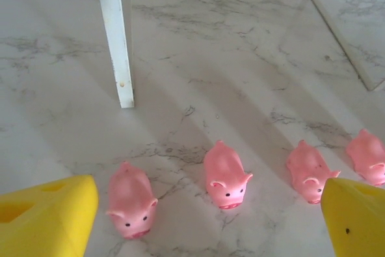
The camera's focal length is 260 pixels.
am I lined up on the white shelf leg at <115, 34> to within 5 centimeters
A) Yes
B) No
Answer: B
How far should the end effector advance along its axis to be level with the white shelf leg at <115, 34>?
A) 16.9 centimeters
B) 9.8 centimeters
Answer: B
